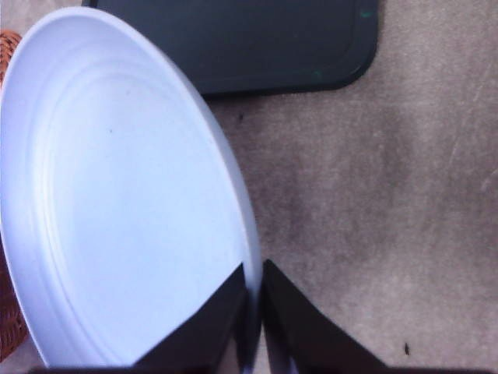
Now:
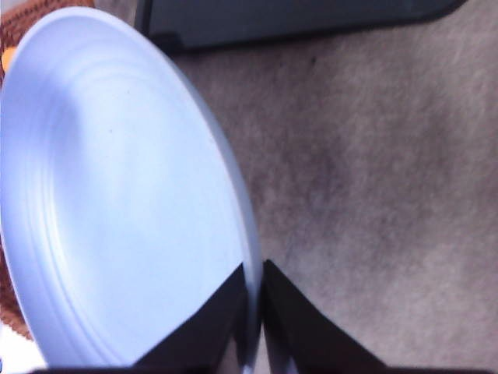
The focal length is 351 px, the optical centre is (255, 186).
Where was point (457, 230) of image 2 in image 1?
[367, 270]
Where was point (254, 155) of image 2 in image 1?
hidden
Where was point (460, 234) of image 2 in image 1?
[370, 274]
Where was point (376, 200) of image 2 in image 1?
[299, 245]
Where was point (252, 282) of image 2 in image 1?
on the gripper
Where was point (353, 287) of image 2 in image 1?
hidden
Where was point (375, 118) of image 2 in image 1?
[295, 170]
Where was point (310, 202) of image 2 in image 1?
hidden
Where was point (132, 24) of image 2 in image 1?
hidden
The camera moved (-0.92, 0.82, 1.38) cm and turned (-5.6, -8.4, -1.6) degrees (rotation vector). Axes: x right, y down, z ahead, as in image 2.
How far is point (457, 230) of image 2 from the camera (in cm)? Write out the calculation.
Same point in image 1: (367, 270)
Lens distortion: small
With the camera's turn undone = (367, 270) rotated by (5.6, 8.4, 1.6) degrees = (422, 242)
Disparity in x = 422 - 457 = -35 px
Pixels from centre = 422 - 255 = 167 px
Depth = (focal length · move right - pixels from centre · move ahead) / disparity = (351 · (-0.92) - 167 · 1.38) / (-35) = (-322.92 - 230.46) / (-35) = -553.38 / (-35) = 15.8 cm
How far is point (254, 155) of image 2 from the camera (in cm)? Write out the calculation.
Same point in image 1: hidden, so can't triangulate
Depth ≈ 23.7 cm
